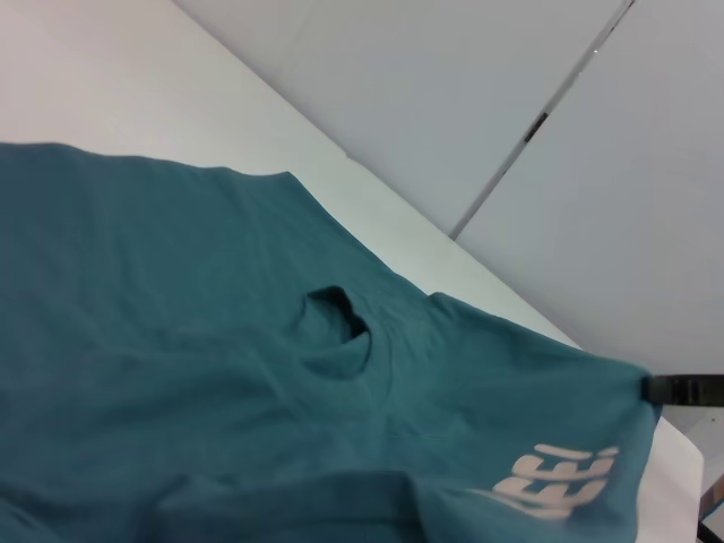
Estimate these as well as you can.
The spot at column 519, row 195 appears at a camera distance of nine hundred fourteen millimetres.
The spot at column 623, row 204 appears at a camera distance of eight hundred fifty-five millimetres.
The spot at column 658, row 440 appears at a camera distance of seven hundred forty-four millimetres.
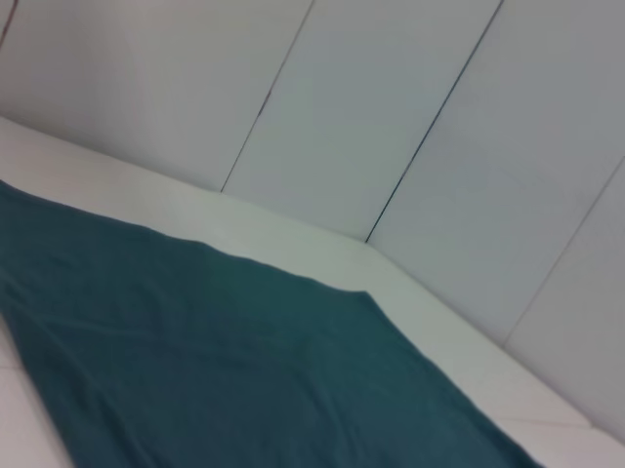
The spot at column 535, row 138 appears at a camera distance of one thousand forty-eight millimetres.
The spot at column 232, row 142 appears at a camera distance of one thousand three millimetres.
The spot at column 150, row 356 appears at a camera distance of four hundred thirty-nine millimetres.
